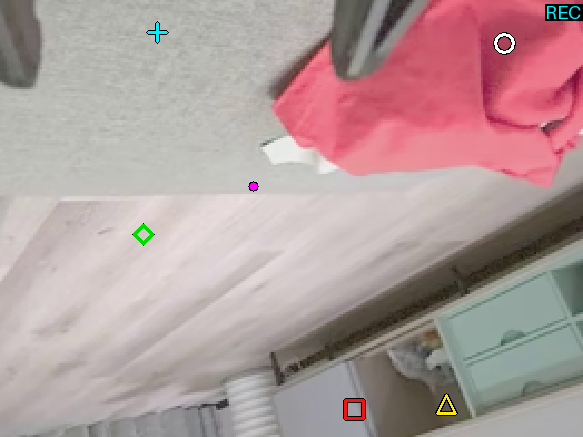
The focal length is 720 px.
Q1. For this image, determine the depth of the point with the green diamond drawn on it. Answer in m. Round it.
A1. 1.5

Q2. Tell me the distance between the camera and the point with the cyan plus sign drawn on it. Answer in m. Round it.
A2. 0.3

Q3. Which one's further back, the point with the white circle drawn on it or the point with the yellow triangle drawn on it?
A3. point with the yellow triangle drawn on it

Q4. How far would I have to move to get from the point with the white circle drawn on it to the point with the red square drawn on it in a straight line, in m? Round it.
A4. 2.6

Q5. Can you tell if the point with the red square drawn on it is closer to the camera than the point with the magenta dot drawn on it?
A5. No.

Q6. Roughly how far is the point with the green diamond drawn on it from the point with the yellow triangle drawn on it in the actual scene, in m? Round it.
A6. 1.7

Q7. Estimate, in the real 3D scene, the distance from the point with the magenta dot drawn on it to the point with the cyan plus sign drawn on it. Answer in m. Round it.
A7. 0.2

